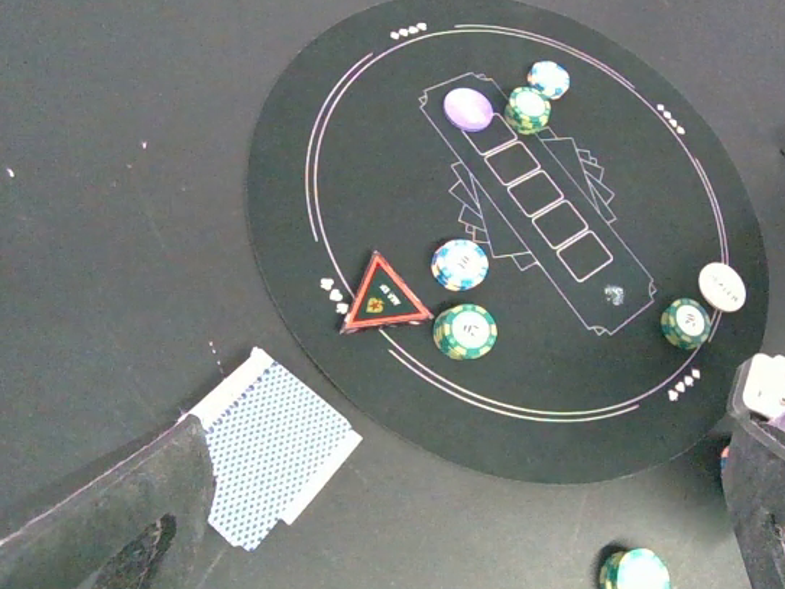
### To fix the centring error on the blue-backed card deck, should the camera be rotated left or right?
left

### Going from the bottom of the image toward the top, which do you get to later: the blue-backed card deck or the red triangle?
the red triangle

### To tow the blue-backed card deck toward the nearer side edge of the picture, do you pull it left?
yes

